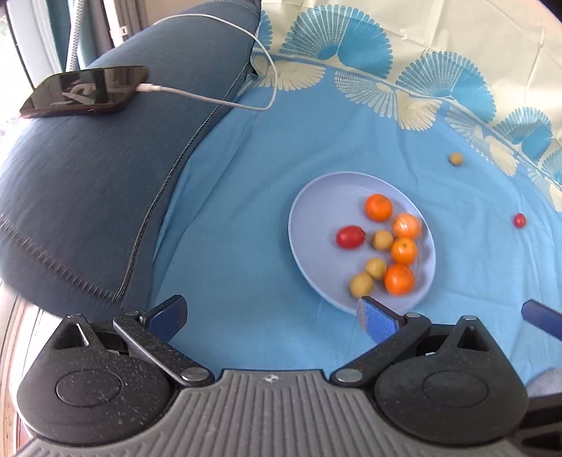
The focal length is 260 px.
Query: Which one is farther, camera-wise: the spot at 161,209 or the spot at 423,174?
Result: the spot at 423,174
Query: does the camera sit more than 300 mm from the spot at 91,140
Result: no
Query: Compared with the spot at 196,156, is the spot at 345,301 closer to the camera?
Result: yes
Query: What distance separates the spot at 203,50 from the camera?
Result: 311 mm
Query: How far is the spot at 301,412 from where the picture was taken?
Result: 46 mm
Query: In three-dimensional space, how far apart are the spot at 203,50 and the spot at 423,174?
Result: 414 mm
